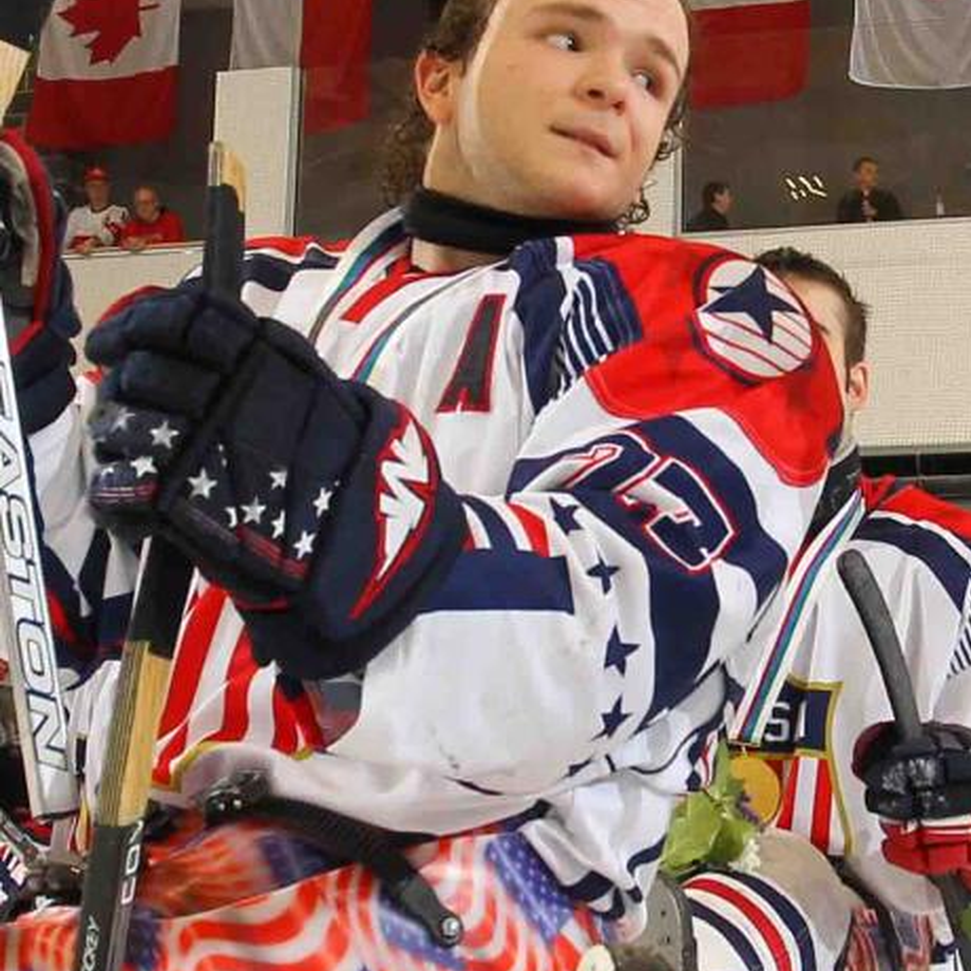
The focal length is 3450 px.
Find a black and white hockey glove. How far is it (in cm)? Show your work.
Position in the image: (269, 476)
Edge pixels: (102, 321), (412, 615)
Apparent size = sqrt((412 - 102)^2 + (615 - 321)^2) = 427 px
Physical size ≈ 29.6 cm
Depth = focal length * physical size / apparent size = 3450 * 29.6 / 427 = 239.2 cm
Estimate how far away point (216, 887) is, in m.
2.924
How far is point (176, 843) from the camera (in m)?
2.963
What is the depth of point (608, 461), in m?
2.800
